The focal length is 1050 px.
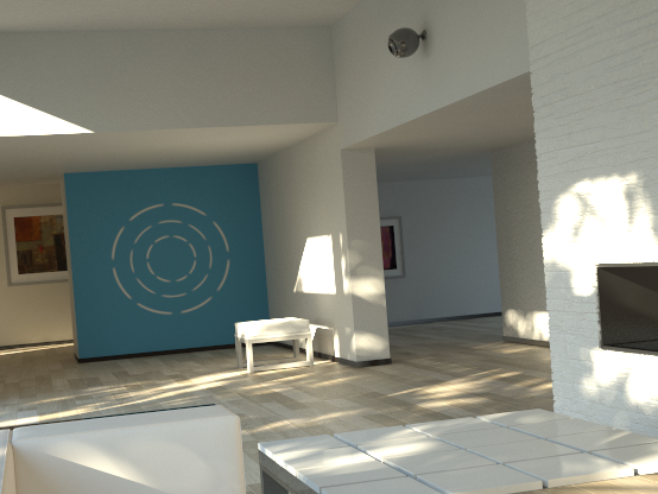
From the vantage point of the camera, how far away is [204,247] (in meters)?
12.5

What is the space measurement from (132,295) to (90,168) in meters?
1.57

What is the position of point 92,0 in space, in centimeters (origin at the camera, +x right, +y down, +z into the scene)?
(-177, -184, 789)

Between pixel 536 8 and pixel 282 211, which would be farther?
pixel 282 211

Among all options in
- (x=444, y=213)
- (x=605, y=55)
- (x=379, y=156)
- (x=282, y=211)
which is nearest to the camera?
(x=605, y=55)

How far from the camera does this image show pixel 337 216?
964 cm

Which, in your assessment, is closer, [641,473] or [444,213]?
[641,473]

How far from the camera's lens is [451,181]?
1458 cm

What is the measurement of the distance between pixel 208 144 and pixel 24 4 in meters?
2.84

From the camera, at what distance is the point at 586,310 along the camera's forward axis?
5.14 meters

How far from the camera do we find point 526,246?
33.7 ft

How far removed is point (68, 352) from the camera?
14.0 m

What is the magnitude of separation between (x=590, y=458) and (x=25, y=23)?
6488mm

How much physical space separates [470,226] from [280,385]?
22.0ft

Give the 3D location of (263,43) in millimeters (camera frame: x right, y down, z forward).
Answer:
(-577, -1775, 9244)

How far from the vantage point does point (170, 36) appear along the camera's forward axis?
9021mm

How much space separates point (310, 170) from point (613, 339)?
571cm

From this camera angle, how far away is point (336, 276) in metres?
9.81

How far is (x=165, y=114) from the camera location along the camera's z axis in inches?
354

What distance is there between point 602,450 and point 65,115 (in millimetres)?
6366

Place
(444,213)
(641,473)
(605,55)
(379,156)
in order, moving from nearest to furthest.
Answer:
(641,473)
(605,55)
(379,156)
(444,213)

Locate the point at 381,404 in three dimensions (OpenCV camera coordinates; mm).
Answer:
(353, 1054, 7026)

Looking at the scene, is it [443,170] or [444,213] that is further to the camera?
[444,213]
